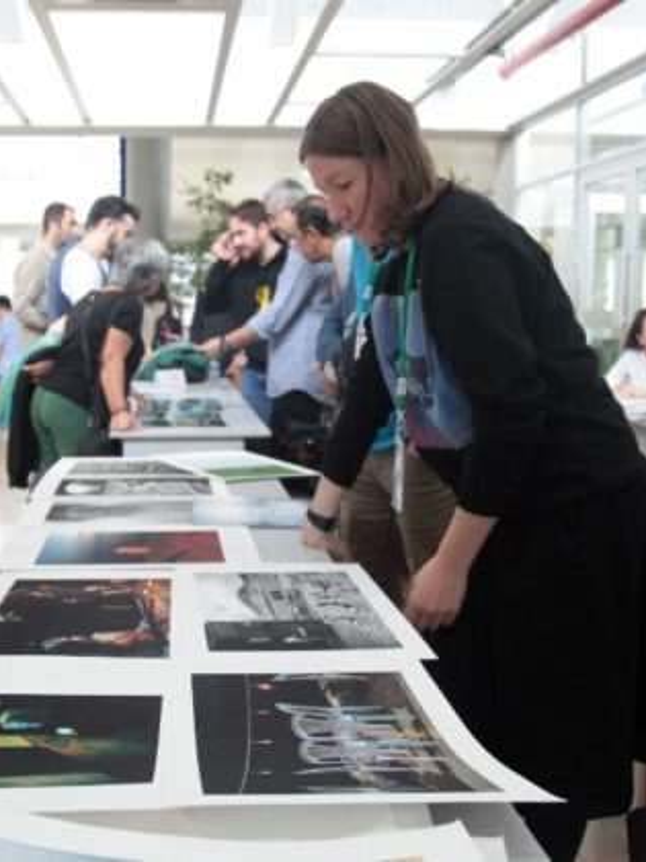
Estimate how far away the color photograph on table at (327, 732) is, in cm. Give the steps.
Opposite edges: (202, 786), (497, 788)
Physical size ≈ 22.4 cm
Apparent size = sqrt((497 - 202)^2 + (788 - 786)^2) = 295 px
Focal length ≈ 950 px
Depth = focal length * physical size / apparent size = 950 * 22.4 / 295 = 72.1 cm
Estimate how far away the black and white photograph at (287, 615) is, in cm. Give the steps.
Opposite edges: (203, 631), (389, 627)
Physical size ≈ 19.6 cm
Apparent size = sqrt((389 - 203)^2 + (631 - 627)^2) = 186 px
Depth = focal length * physical size / apparent size = 950 * 19.6 / 186 = 100.1 cm
